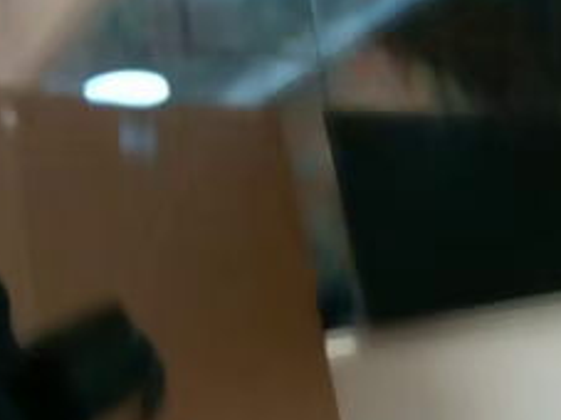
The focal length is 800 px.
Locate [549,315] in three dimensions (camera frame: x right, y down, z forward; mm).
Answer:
(296, 115, 844)

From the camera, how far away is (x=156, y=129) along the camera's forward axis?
113.5 cm

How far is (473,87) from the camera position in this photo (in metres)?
1.093

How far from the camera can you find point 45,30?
2.286 metres

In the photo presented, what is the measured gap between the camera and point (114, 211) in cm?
107.5

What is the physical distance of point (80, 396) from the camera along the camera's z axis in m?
0.483

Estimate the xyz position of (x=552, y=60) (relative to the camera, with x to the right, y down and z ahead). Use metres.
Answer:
(0.342, -0.189, 0.973)

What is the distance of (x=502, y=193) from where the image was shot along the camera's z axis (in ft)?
3.394

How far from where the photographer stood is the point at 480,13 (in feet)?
3.533

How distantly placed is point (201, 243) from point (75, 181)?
0.588 feet

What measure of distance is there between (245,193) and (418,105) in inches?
11.25

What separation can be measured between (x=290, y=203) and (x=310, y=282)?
0.122m

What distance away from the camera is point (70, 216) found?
104.6 cm

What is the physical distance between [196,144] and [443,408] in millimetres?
497

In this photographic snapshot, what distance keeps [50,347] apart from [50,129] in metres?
0.624

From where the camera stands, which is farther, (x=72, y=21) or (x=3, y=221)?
(x=72, y=21)

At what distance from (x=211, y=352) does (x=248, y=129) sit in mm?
332

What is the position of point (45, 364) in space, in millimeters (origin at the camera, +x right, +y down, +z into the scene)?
(-129, 88, 482)

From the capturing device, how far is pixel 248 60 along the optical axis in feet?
5.153
